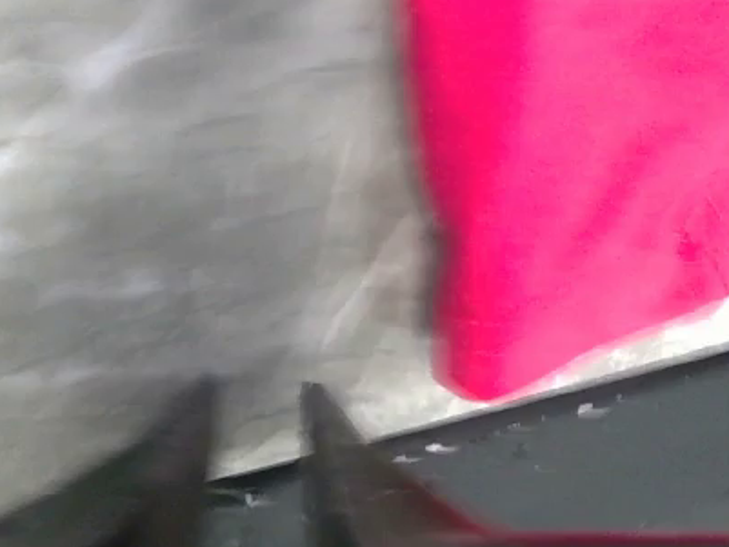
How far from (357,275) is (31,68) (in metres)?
0.08

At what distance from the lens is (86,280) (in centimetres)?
12.4

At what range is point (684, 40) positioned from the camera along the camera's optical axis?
0.516ft

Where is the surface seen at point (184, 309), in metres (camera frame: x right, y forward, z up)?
(-0.035, 0.137, -0.007)

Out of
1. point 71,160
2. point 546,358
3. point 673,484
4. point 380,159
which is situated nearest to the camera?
point 71,160

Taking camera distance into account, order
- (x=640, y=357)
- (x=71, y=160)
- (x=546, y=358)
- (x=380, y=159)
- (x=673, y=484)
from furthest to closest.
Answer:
1. (x=673, y=484)
2. (x=640, y=357)
3. (x=546, y=358)
4. (x=380, y=159)
5. (x=71, y=160)

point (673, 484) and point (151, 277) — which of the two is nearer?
point (151, 277)

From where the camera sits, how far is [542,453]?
21.5 cm

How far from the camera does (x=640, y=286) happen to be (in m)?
0.17

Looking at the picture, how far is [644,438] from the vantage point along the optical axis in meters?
0.24

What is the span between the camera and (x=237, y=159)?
0.13 metres

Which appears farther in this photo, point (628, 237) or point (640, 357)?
point (640, 357)

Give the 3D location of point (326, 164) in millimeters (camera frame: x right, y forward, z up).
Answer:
(-8, 139, 21)

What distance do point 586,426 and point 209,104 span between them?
0.15 m

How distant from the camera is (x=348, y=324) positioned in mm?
159

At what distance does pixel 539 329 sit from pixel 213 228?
0.07 metres

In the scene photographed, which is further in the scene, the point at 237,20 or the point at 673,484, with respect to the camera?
the point at 673,484

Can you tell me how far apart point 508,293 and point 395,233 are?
2.6cm

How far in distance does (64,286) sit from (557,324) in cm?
10.2

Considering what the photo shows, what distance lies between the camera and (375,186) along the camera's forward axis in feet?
0.48

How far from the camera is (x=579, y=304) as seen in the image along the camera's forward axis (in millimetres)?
161

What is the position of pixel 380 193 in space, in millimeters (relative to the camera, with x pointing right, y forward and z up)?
(3, 148, 16)
